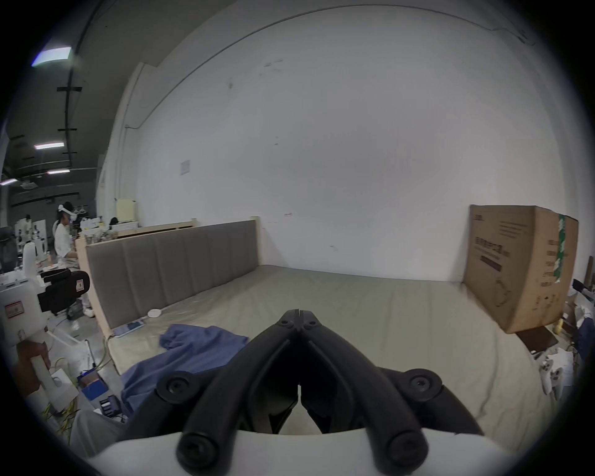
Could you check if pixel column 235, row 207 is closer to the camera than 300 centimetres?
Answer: Yes
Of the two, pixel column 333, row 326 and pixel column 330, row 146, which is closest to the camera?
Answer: Pixel column 333, row 326
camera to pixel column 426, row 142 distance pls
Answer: 78.6 centimetres
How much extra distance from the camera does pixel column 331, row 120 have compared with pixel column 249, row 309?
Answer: 30.9 centimetres
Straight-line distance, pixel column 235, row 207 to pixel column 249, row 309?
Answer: 100.0 centimetres
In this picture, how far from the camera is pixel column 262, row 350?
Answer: 6.7 centimetres
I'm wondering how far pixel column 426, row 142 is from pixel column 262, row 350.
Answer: 125.8 centimetres
